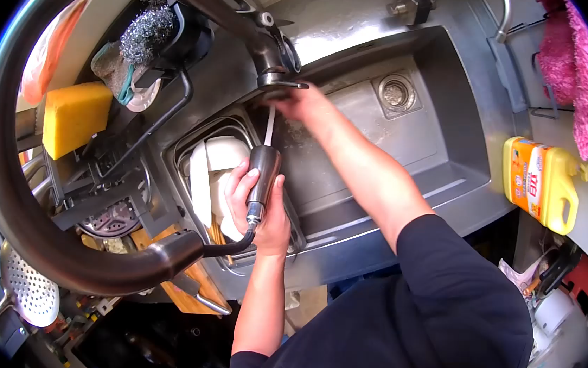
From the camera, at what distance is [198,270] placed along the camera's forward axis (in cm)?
52.9

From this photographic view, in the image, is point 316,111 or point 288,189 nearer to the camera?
point 316,111

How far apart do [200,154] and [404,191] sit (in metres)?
0.362

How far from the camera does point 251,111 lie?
0.498 meters

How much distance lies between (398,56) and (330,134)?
0.377m

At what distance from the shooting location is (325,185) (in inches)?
23.99

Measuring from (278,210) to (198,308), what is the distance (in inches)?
20.93

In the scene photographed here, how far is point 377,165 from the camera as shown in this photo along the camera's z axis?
0.318 meters

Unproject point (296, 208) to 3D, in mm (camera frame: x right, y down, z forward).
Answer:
(8, 73, 643)

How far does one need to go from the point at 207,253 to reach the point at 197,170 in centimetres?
26.3

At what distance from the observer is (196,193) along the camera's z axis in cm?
39.1

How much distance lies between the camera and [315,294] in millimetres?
1361

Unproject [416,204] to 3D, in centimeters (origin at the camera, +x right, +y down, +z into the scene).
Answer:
(18.5, 2.9, 28.9)

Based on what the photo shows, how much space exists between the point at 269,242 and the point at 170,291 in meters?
0.550

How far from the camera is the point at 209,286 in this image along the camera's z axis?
541 mm

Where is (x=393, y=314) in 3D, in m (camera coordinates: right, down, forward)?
(0.118, 0.154, 0.203)

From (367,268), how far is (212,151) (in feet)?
1.362

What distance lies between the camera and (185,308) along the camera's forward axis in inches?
23.26

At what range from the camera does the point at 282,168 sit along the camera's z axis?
638 millimetres
